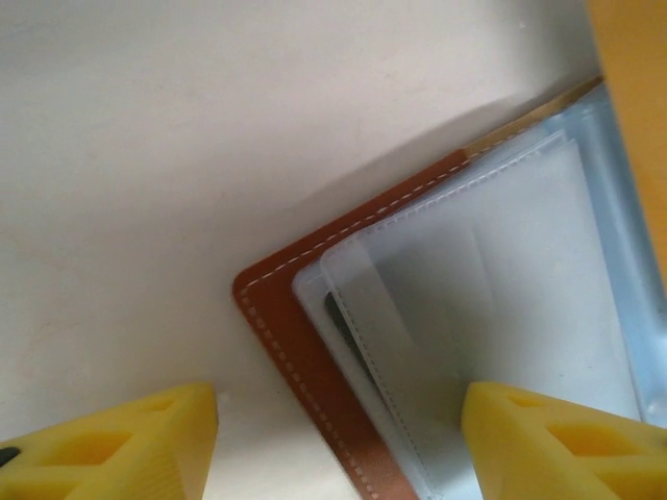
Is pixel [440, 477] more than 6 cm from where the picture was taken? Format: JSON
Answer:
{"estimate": true}
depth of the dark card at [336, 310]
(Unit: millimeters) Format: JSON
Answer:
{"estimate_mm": 91}
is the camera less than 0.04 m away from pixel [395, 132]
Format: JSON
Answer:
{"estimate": false}
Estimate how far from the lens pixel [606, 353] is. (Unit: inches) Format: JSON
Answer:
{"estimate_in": 4.1}
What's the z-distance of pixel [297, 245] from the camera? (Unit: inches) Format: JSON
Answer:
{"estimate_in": 3.5}
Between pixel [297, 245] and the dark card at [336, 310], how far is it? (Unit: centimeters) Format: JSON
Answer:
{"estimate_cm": 1.7}
